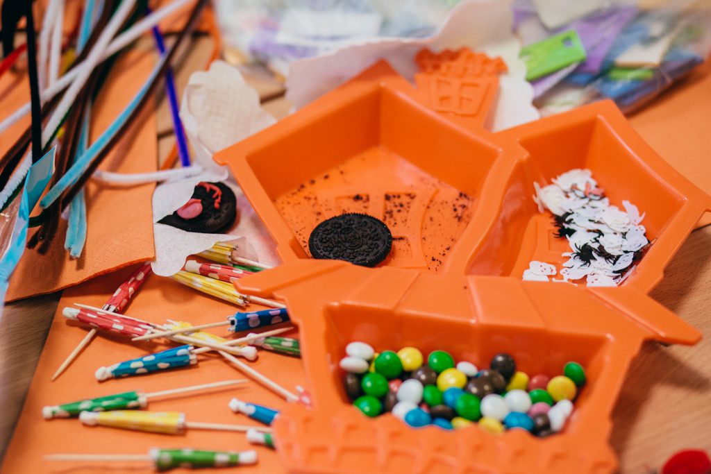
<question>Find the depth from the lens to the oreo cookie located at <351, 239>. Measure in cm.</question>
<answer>I'd say 52.7 centimeters.</answer>
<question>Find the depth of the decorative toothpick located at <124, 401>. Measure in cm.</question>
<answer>I'd say 47.2 centimeters.</answer>
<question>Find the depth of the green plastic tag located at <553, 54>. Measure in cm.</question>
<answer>I'd say 61.4 centimeters.</answer>
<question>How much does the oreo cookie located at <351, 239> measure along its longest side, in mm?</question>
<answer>Looks like 45 millimeters.</answer>
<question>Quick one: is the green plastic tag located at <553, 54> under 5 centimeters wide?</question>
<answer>yes</answer>
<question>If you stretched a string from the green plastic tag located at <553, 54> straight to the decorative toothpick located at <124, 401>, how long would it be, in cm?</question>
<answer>roughly 33.9 centimeters</answer>
